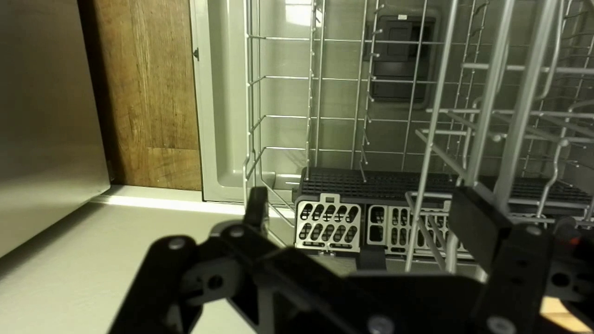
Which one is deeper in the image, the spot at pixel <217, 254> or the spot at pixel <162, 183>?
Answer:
the spot at pixel <162, 183>
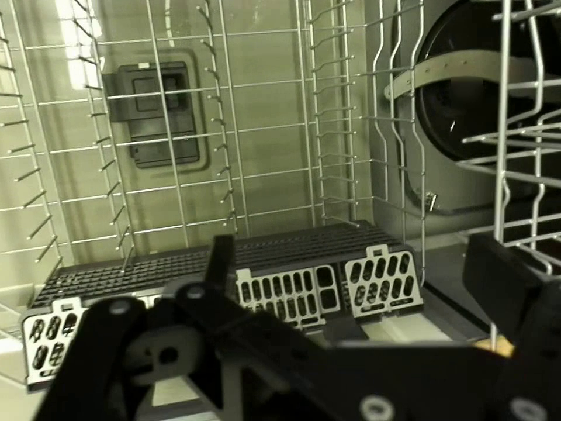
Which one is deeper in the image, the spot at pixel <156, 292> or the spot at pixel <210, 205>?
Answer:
the spot at pixel <210, 205>
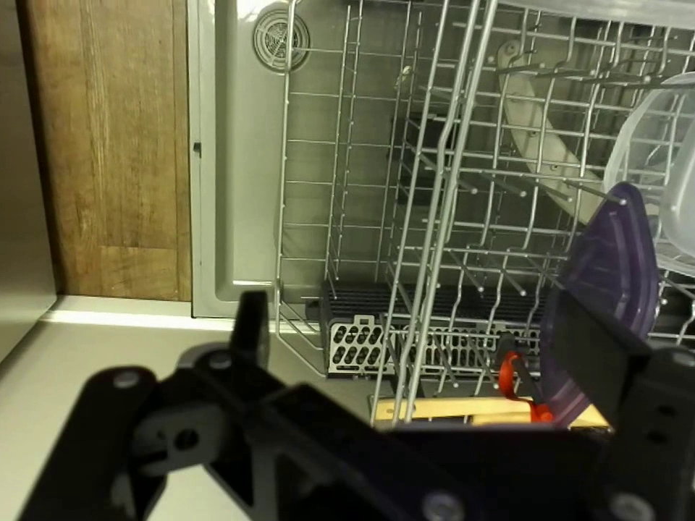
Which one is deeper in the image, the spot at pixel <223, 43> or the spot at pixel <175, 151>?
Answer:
the spot at pixel <175, 151>
